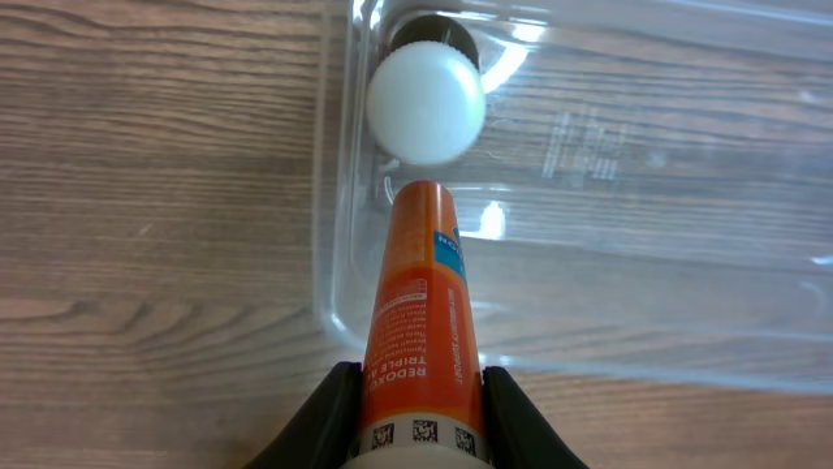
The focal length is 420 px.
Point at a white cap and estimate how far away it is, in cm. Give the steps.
Location: (426, 97)
Edge pixels: (426, 42), (426, 163)
Apparent size = 163 - 42 = 121 px
Actual size ≈ 2.8 cm
Depth = focal length · actual size / apparent size = 420 · 2.8 / 121 = 9.7 cm
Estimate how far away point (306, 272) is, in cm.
24.5
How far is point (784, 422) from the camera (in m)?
0.30
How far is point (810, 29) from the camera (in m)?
0.20
